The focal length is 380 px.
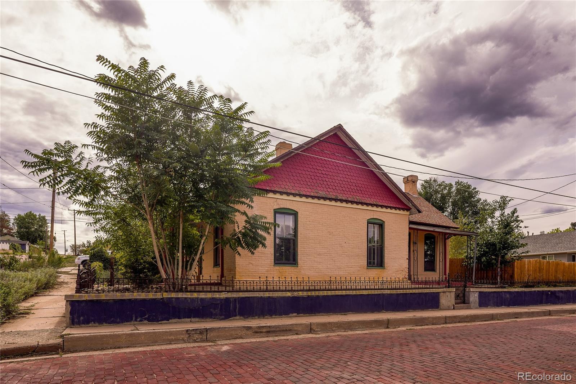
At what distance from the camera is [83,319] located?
340 inches

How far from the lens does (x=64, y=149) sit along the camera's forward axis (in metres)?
9.64

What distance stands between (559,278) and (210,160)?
20841 mm

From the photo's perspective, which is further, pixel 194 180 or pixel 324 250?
pixel 324 250

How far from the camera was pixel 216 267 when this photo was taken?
15.6 m

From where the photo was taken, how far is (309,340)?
9.02 meters

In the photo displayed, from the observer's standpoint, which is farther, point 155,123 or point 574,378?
point 155,123

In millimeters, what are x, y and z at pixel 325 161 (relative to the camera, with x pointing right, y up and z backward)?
(1573, 1275, -15828)

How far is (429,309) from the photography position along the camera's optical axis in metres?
14.5

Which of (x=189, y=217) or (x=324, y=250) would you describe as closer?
(x=189, y=217)

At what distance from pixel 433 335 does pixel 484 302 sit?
25.5ft

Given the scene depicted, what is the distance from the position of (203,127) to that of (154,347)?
591 cm

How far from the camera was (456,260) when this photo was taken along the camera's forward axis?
23.8 metres

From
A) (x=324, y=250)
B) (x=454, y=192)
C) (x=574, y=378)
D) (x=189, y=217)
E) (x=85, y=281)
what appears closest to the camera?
(x=574, y=378)

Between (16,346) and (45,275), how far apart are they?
13.1 m

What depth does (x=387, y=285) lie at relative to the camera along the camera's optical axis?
14250mm

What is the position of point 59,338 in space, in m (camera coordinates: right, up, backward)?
(-4.49, -2.88, -7.49)

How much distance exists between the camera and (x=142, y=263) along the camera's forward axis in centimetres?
1616

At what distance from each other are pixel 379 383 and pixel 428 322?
7798 mm

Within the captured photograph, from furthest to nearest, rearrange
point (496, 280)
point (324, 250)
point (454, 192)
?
point (454, 192) → point (496, 280) → point (324, 250)

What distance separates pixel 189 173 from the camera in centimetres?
1002

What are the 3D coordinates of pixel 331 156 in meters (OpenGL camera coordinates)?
(1.83, 1.51, -16.14)

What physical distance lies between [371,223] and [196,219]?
26.5ft
